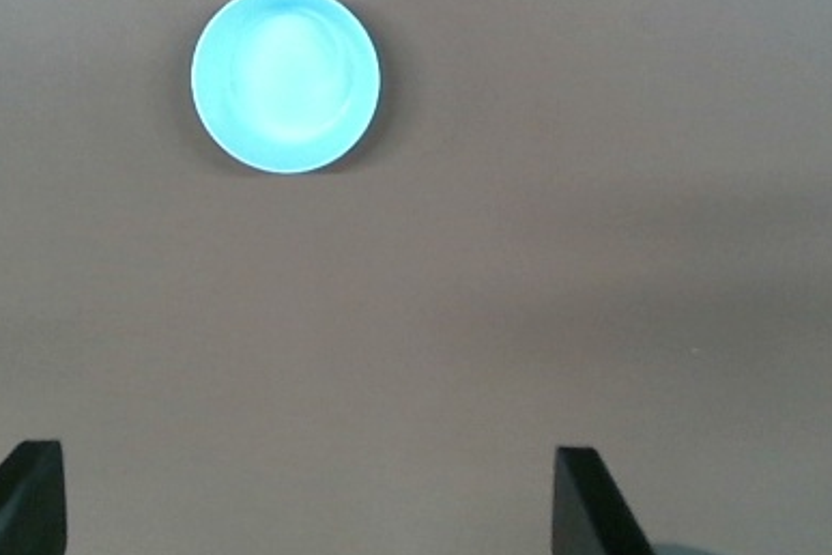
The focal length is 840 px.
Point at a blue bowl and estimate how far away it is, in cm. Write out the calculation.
Pixel: (284, 65)
Opposite edges: (192, 79), (379, 79)
Apparent size = 379 − 192 = 187 px
Actual size ≈ 12.3 cm
Distance from the camera = focal length × actual size ÷ apparent size = 840 × 12.3 ÷ 187 = 55.3 cm
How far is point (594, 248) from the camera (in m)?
0.587
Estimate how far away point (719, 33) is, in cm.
56.3
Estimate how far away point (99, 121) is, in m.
0.575
